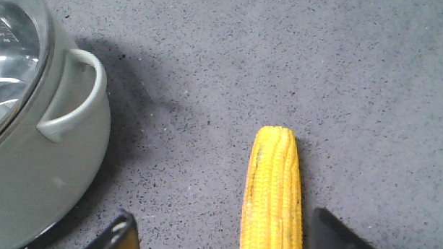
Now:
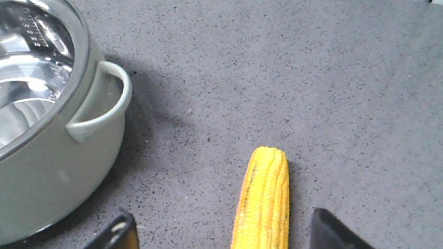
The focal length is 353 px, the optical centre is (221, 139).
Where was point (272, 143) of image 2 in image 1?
[278, 120]
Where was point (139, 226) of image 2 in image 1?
[141, 223]
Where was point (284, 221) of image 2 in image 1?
[296, 208]
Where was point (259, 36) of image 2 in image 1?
[255, 0]
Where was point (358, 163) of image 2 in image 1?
[374, 133]
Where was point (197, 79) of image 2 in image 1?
[191, 56]
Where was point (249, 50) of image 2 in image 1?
[246, 17]
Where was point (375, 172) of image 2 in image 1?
[394, 141]
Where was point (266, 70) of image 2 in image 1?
[265, 38]
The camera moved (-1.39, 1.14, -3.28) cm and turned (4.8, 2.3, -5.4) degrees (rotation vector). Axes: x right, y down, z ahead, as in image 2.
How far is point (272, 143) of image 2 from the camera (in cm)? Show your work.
Same point in image 1: (278, 120)
Lens distortion: small
Corrected for the turn = (278, 120) rotated by (-4.8, -2.3, 5.4) degrees = (264, 154)
Shift in y = 154 - 143 = 11 px
Pixels from centre = 154 - 139 = 15 px
Depth = (focal length * move down - pixels from centre * move ahead) / shift = (353 * 1.14 - 15 * (-3.28)) / 11 = (402.42 - (-49.2)) / 11 = 451.62 / 11 = 41.1 cm
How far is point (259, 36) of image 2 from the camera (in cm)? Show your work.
Same point in image 1: (255, 0)
Lens distortion: small
Corrected for the turn = (255, 0) rotated by (-4.8, -2.3, 5.4) degrees = (251, 37)
Shift in x = 251 - 259 = -8 px, too small to triangulate
Depth: about 51.3 cm
